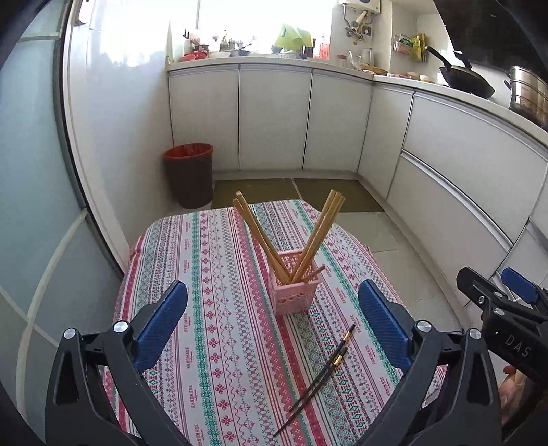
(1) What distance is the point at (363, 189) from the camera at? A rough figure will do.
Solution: 135 centimetres
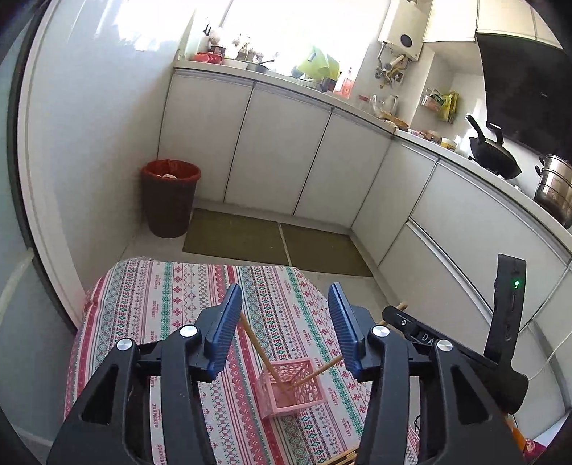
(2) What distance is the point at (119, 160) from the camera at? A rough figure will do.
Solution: 57 centimetres
